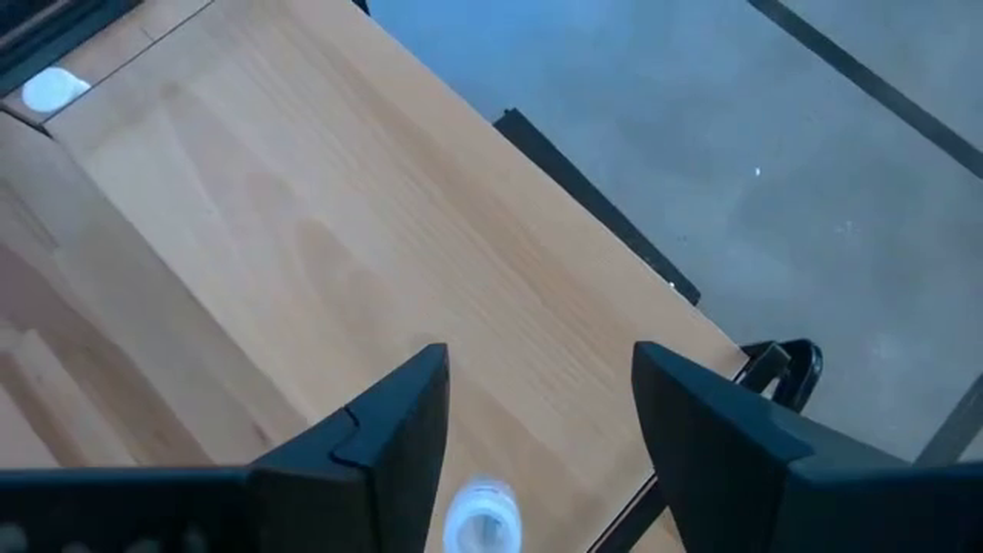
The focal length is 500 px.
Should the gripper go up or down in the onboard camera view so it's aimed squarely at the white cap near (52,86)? Up.
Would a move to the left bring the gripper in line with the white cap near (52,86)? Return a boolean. True
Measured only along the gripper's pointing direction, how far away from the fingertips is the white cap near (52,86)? 23.4 centimetres.
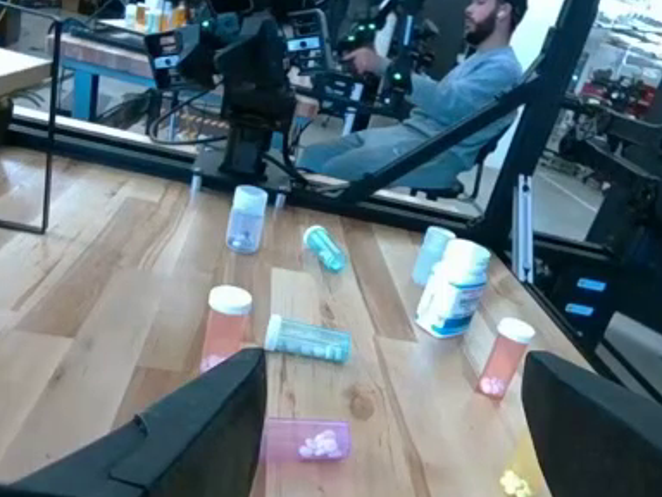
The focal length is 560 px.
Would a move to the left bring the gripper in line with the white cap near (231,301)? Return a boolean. True
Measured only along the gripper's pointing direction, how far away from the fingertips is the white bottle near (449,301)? 36.9 centimetres.
